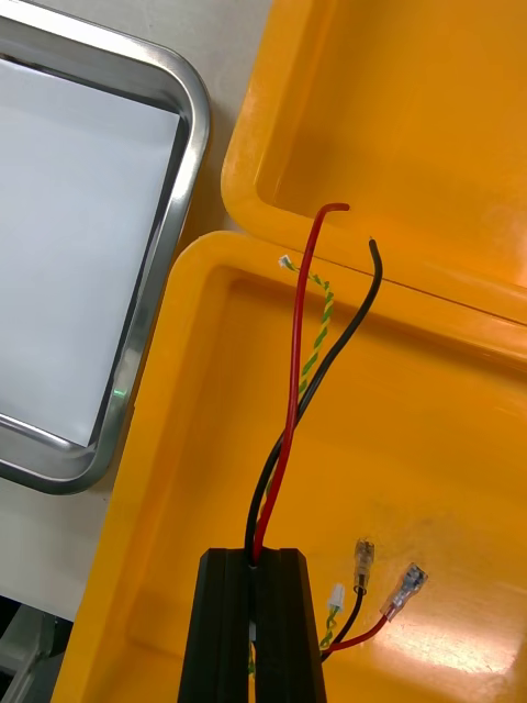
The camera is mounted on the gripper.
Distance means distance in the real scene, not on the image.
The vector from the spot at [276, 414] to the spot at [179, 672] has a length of 19.7 centimetres.
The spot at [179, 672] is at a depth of 29.8 centimetres.
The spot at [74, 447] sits 28.2 centimetres from the camera.
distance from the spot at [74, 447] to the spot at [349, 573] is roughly 19.9 centimetres
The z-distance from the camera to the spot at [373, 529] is 27.9 centimetres.
